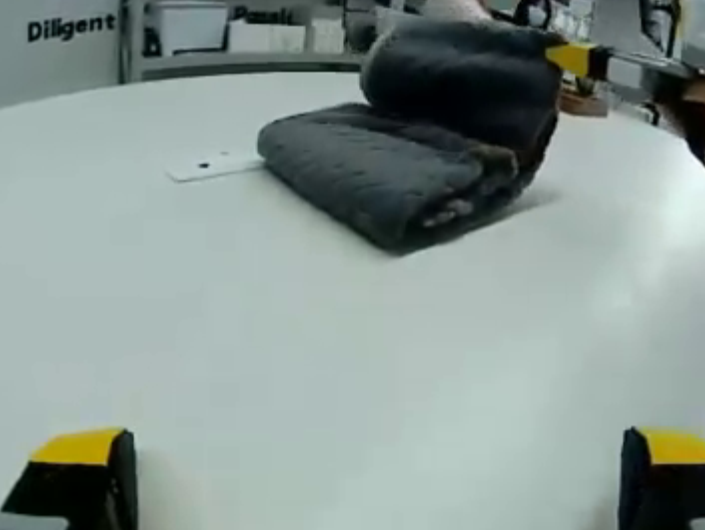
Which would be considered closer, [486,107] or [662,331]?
[662,331]

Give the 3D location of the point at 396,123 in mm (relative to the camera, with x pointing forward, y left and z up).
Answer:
(338, -36, 118)

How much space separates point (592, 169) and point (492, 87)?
0.943 ft

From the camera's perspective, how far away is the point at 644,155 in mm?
703

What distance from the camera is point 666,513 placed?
6.0cm

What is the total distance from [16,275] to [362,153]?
0.788ft

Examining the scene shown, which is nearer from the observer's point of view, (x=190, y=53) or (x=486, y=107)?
(x=486, y=107)

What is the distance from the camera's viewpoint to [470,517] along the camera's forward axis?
0.362 ft

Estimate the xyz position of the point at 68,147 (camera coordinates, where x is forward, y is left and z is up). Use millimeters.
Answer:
(377, 316, 126)

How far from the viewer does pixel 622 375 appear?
0.17m

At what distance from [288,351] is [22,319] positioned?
0.14 m

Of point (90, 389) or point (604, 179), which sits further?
point (604, 179)

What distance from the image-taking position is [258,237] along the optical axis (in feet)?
0.81

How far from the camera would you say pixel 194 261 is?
0.22 metres

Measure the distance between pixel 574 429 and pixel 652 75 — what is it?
0.28 m

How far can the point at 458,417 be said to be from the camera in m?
0.15

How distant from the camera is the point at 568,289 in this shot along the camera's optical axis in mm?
231

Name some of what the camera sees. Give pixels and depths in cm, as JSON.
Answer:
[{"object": "towel", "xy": [408, 153], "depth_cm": 29.2}]
